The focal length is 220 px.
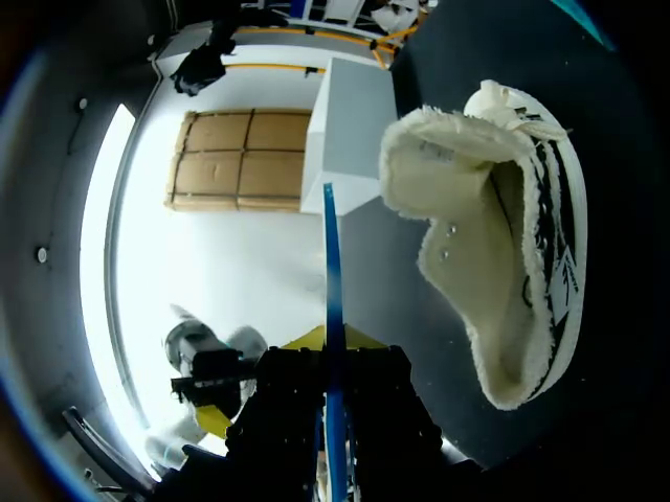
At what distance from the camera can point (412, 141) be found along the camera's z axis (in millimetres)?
105

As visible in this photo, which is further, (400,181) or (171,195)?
(171,195)

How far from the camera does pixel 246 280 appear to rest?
144.7cm

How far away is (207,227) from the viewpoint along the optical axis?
140.0cm

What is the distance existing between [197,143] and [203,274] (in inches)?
38.28

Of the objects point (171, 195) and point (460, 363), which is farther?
point (171, 195)

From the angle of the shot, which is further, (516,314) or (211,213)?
(211,213)

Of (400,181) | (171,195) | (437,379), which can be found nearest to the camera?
(400,181)

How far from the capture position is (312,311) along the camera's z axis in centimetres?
153.3

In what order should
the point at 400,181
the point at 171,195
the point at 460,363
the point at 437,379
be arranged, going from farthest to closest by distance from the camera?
1. the point at 171,195
2. the point at 437,379
3. the point at 460,363
4. the point at 400,181

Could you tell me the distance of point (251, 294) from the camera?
1450mm

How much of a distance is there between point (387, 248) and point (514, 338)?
0.299 meters

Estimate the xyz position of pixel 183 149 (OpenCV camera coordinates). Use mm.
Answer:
(-1137, -747, 1258)

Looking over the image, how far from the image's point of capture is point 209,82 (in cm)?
91.9

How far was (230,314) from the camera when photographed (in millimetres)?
1409

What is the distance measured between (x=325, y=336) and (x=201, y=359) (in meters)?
0.188

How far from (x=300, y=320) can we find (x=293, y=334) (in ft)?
0.389

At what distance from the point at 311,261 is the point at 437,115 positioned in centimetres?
149.4

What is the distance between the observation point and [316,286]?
1544 millimetres

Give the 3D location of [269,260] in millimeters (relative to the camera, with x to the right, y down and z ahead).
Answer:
(-453, 85, 1486)

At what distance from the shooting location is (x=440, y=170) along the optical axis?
0.122m

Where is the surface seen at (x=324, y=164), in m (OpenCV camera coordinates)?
(-0.018, -0.133, 0.335)

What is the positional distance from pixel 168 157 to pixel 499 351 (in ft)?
6.878
